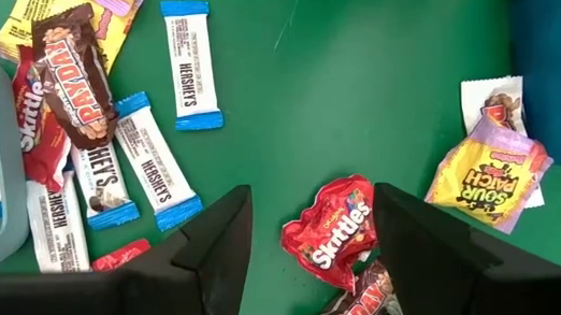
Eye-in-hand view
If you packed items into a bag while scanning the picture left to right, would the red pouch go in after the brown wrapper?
Yes
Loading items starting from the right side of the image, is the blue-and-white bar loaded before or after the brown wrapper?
Before
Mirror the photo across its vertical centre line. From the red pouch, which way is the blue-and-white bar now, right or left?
Right
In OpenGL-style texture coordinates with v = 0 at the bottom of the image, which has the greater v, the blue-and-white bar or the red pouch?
The blue-and-white bar
